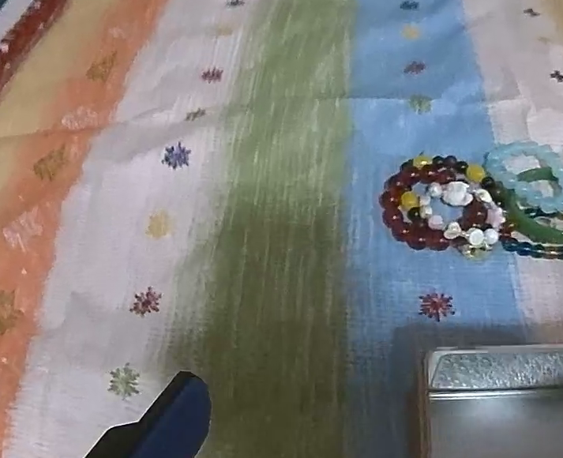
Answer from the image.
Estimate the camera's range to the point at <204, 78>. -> Looks like 43.2 centimetres.
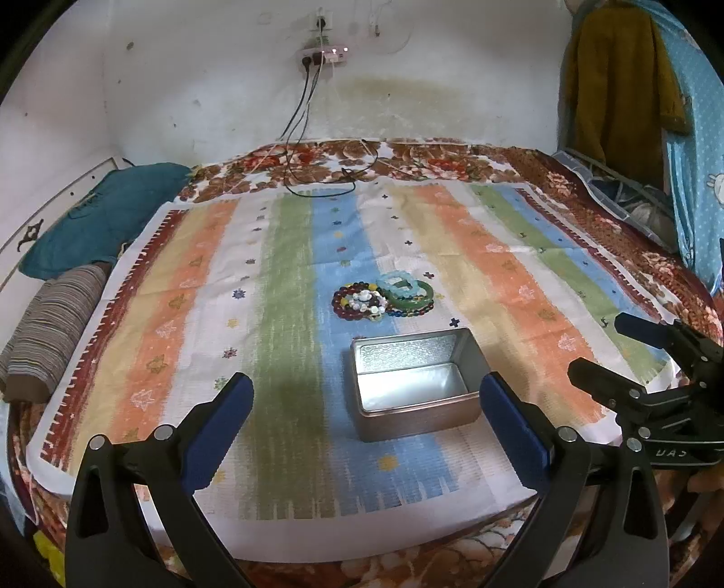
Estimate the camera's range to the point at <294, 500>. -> Looks like 21.1 centimetres.
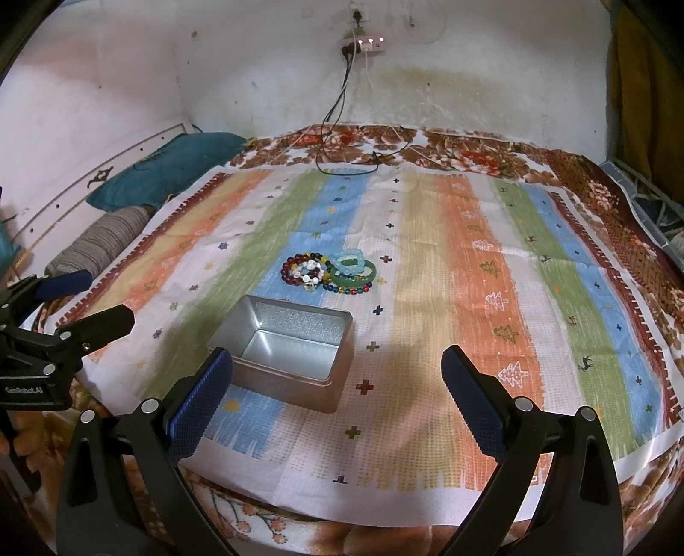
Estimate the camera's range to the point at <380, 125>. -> Looks like 92.9 centimetres.
